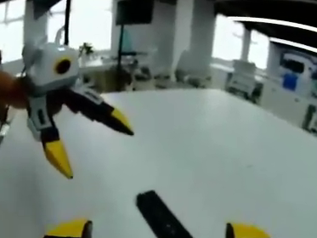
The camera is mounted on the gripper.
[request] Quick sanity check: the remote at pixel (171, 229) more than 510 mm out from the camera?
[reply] No
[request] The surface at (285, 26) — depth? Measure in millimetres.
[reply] 3449 mm
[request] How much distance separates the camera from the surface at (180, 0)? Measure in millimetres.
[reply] 3638 mm
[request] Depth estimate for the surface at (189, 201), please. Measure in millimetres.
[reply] 286 mm
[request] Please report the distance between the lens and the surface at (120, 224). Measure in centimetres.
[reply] 22.8 cm
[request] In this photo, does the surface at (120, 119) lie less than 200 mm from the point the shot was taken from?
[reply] No
